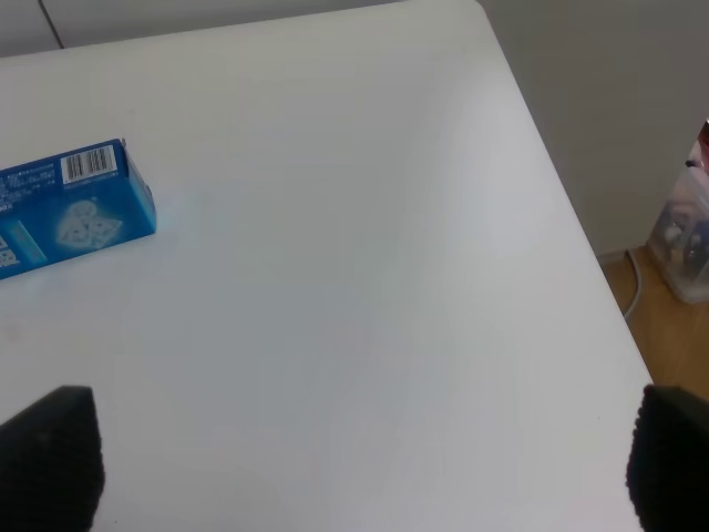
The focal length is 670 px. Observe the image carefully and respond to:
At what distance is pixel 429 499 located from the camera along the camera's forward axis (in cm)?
35.9

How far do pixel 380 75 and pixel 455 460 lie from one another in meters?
0.34

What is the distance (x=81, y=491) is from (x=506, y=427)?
0.30 metres

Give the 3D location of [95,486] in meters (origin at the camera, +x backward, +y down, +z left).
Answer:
(-0.117, 0.038, 0.045)

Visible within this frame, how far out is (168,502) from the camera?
0.37 meters

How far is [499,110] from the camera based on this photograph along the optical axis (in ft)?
1.78

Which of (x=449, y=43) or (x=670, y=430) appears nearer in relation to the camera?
(x=670, y=430)

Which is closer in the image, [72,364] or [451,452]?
[451,452]

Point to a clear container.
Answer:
(687, 233)

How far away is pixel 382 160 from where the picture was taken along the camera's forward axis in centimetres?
51.8

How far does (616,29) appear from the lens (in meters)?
0.78

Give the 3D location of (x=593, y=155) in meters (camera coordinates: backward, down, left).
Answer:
(-0.955, -0.162, -0.343)

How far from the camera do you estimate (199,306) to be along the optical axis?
17.55 inches

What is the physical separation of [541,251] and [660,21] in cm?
48.4

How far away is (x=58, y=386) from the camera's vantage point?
1.366 feet

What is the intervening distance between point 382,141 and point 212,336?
210mm

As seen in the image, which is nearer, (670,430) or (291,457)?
(670,430)

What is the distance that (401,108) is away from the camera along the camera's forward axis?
1.813 feet
